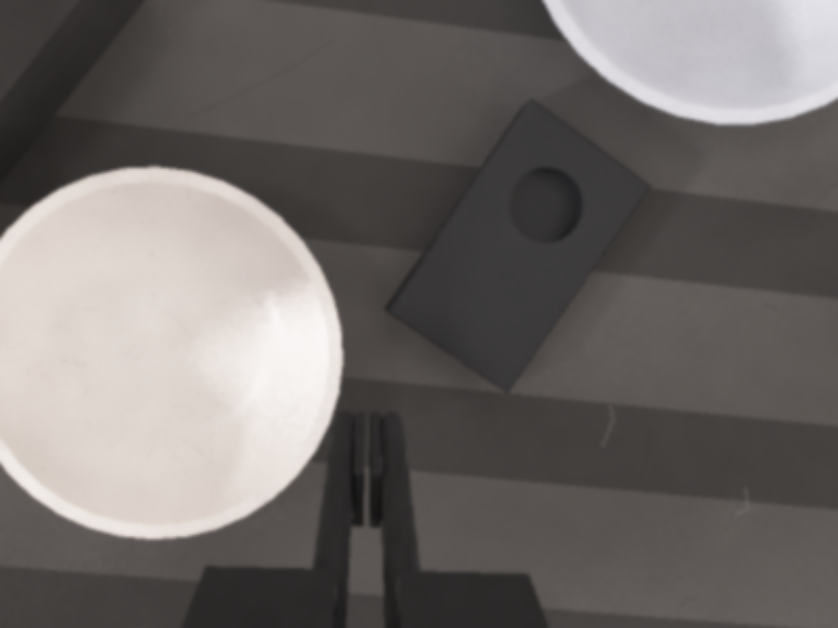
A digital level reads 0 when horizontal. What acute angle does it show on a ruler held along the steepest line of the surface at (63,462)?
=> About 58 degrees
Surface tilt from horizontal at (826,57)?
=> About 57 degrees
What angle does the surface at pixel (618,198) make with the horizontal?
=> About 0 degrees
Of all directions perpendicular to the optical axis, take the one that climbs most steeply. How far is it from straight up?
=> About 81 degrees
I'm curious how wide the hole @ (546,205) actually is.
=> About 18 mm
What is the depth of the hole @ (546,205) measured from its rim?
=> About 5 mm
